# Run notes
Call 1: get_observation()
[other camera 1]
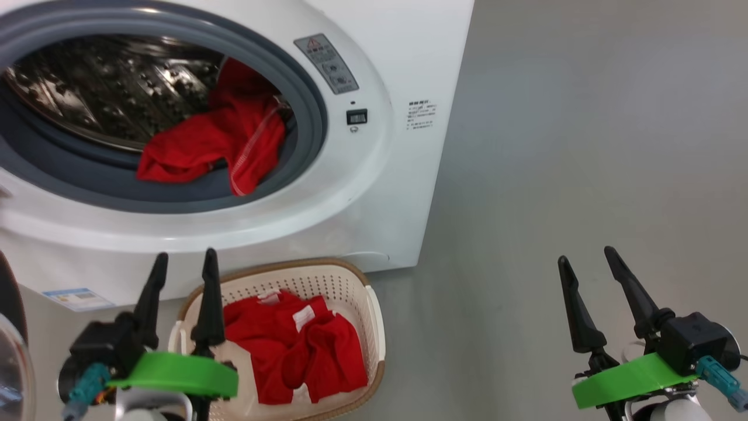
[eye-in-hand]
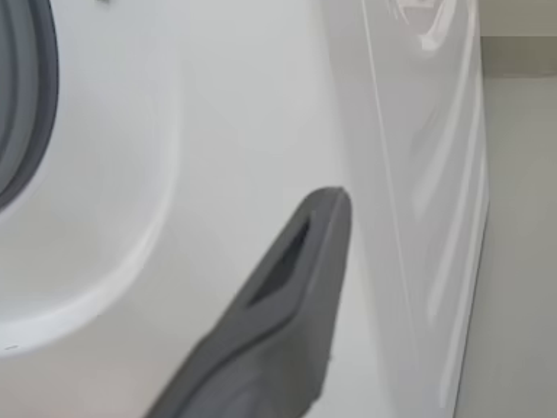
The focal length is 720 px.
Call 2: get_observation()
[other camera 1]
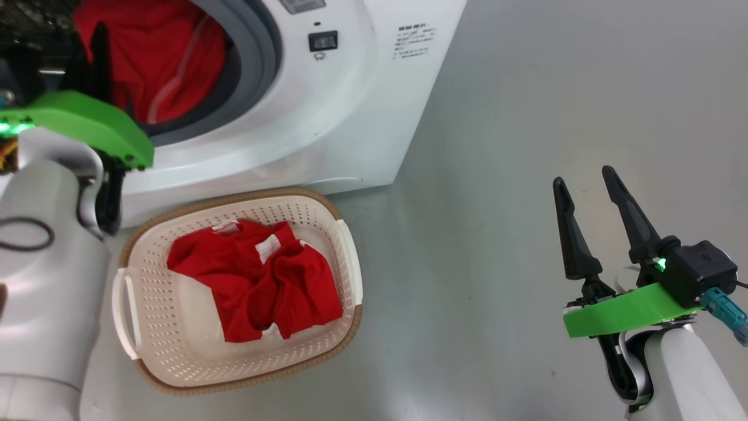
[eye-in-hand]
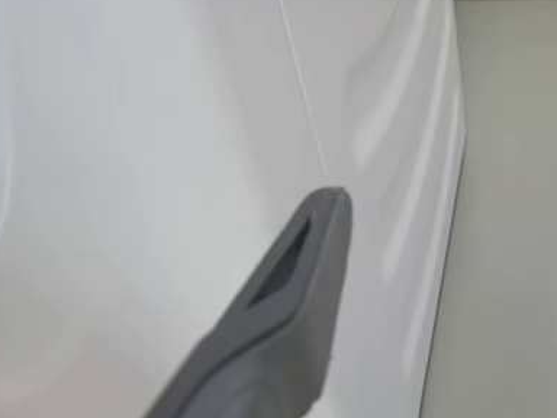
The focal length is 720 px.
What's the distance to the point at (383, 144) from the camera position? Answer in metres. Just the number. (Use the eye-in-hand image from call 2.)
0.430

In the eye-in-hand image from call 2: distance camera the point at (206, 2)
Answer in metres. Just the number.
0.230

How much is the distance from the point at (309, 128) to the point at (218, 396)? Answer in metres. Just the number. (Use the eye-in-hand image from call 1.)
0.248

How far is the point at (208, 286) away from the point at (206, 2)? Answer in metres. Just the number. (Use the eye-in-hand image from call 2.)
0.132

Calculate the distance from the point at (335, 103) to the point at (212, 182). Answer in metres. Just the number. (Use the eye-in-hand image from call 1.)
0.078

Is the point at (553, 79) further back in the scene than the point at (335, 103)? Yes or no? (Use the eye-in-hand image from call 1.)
Yes.

